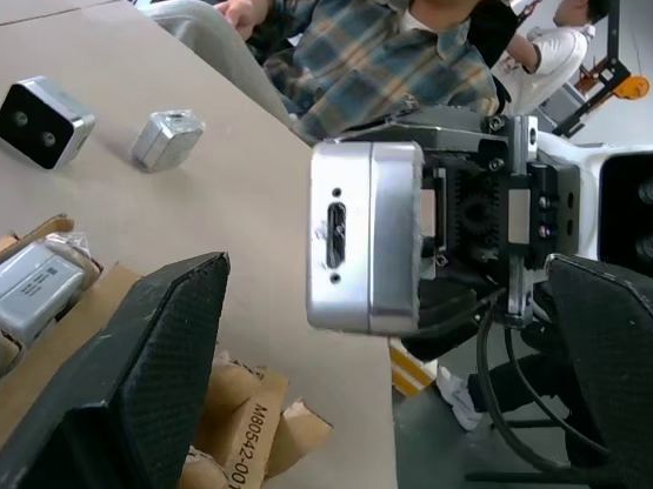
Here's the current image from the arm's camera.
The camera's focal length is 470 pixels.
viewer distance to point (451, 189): 16.2 centimeters
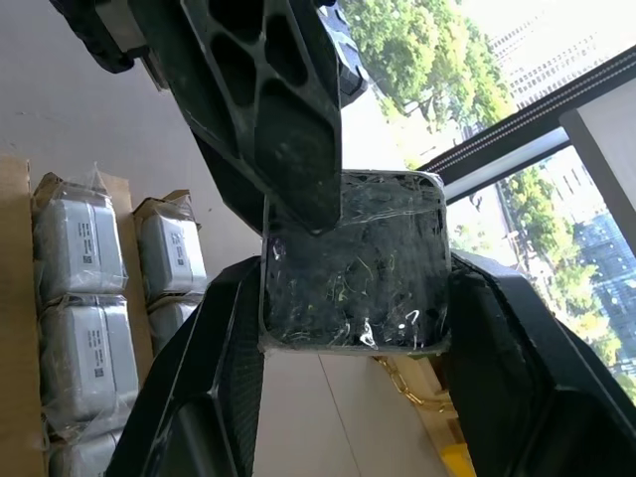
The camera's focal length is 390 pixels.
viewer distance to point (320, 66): 7.0 centimeters
